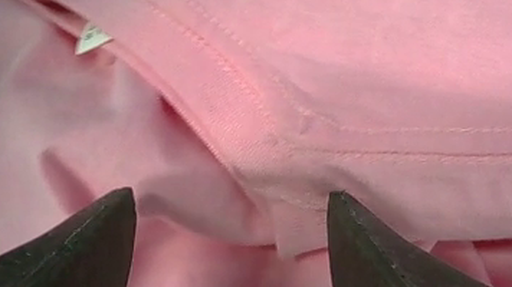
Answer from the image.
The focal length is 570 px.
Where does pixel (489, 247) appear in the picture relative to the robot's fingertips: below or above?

Below.

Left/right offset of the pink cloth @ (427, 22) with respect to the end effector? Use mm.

Right: 50 millimeters.

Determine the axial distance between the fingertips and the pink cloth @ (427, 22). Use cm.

3 centimeters.

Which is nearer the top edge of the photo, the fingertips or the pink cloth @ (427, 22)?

The pink cloth @ (427, 22).

